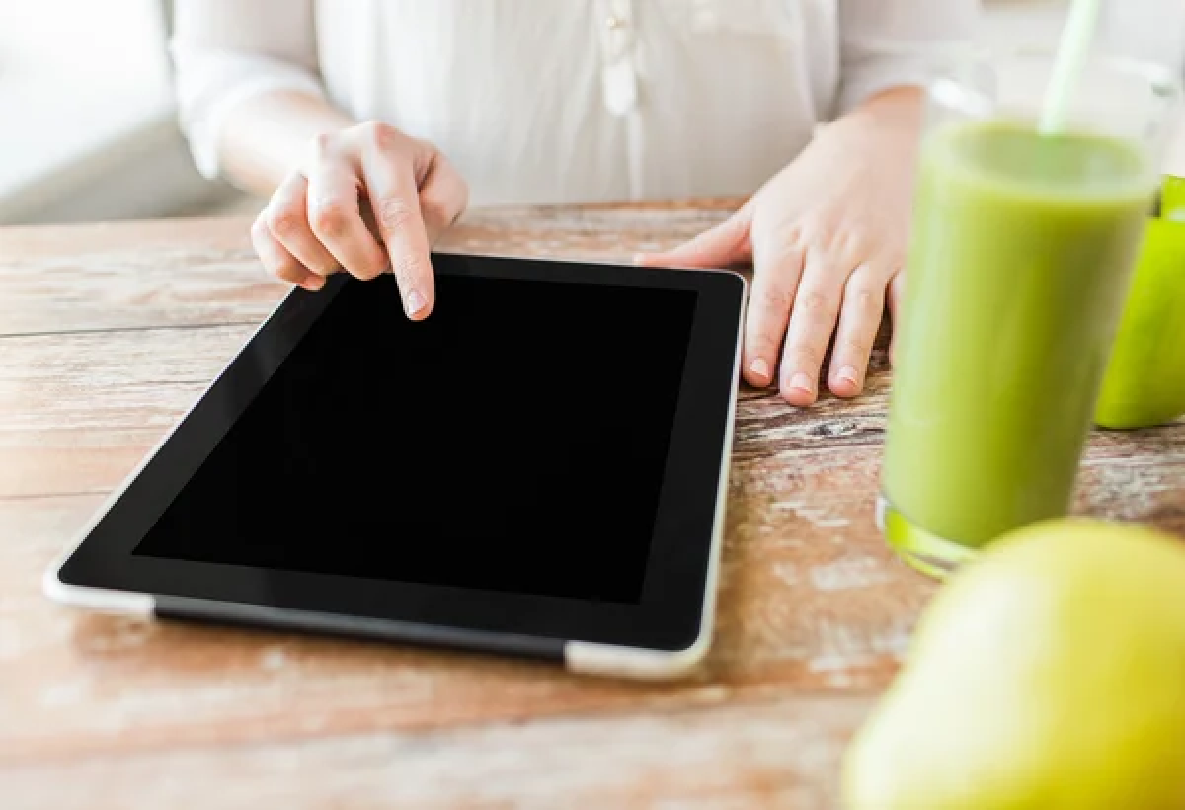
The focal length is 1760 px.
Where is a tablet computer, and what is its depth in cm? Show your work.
Position in the image: (449, 467)
Edges: (52, 567), (727, 425)
Size in the image = √((727 - 52)² + (567 - 425)²) = 690 px
True size ≈ 21.0 cm
Distance = focal length × true size / size in the image = 1760 × 21.0 / 690 = 53.6 cm
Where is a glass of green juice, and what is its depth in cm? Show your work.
Position in the image: (1012, 297)
Edges: (941, 573), (1091, 60)
Size in the image = √((1091 - 941)² + (573 - 60)²) = 534 px
True size ≈ 14.7 cm
Distance = focal length × true size / size in the image = 1760 × 14.7 / 534 = 48.4 cm
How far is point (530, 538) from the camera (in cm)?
51.2
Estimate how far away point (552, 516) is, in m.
0.519
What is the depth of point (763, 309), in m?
0.625
